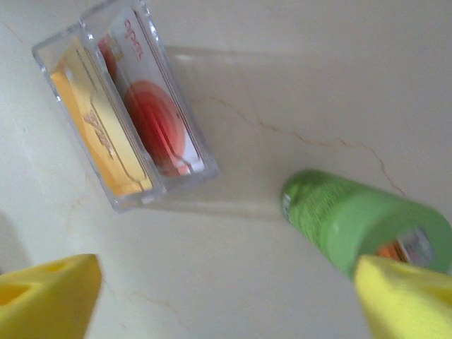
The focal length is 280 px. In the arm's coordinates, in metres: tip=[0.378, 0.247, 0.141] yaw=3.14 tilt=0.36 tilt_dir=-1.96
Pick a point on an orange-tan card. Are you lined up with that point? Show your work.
Orange-tan card: at (99, 145)
Going straight down, the gripper lands at: (205, 191)
Offset right in the image ≈ -0.069 m
Offset up in the image ≈ 0.037 m
Image right, in the arm's axes = (cos(yaw), sin(yaw)) = (cos(3.14), sin(3.14)) = (-1.000, 0.002)
Image up, in the arm's axes = (-sin(yaw), cos(yaw)) = (-0.002, -1.000)
Move = offset right × image right + offset up × image up = -0.069 × (-1.000, 0.002) + 0.037 × (-0.002, -1.000) = (0.069, -0.037) m
Target = tip + move = (0.378, 0.247) + (0.069, -0.037) = (0.447, 0.210) m
Length of the move = √(0.069² + (-0.037)²) = 0.078 m
Lined up (within 0.02 m)? 0.078 ≥ 0.02, so no
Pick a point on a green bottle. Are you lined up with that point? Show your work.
Green bottle: at (360, 219)
Going straight down, the gripper lands at: (205, 191)
Offset right in the image ≈ 0.067 m
Offset up in the image ≈ 0.005 m, ignoring height (the point only appears below the landing spot because of the viewpoint)
Image right, in the arm's axes = (cos(yaw), sin(yaw)) = (cos(3.14), sin(3.14)) = (-1.000, 0.002)
Image up, in the arm's axes = (-sin(yaw), cos(yaw)) = (-0.002, -1.000)
Move = offset right × image right + offset up × image up = 0.067 × (-1.000, 0.002) + 0.005 × (-0.002, -1.000) = (-0.067, -0.005) m
Target = tip + move = (0.378, 0.247) + (-0.067, -0.005) = (0.311, 0.242) m
Length of the move = √((-0.067)² + (-0.005)²) = 0.067 m
Lined up (within 0.02 m)? 0.067 ≥ 0.02, so no
